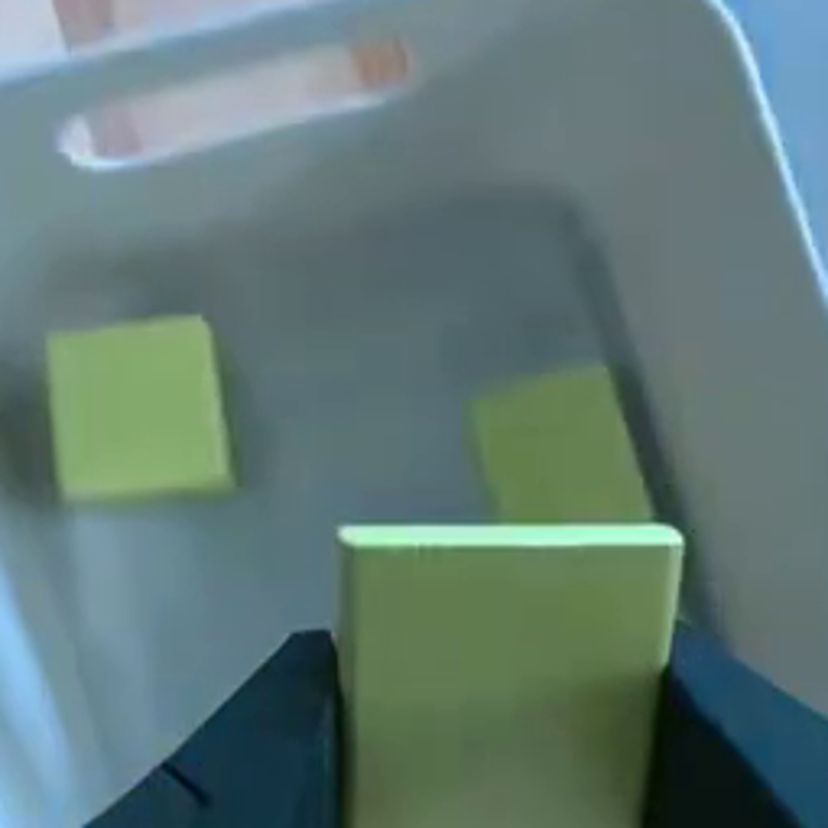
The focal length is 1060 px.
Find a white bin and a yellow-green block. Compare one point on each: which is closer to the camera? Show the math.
White bin: at (504, 225), depth ~ 22.5 cm
Yellow-green block: at (138, 414), depth ~ 18.7 cm
Depths: 18.7 < 22.5
Answer: yellow-green block
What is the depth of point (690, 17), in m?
0.154
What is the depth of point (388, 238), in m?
0.223
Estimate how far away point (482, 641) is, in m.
0.090
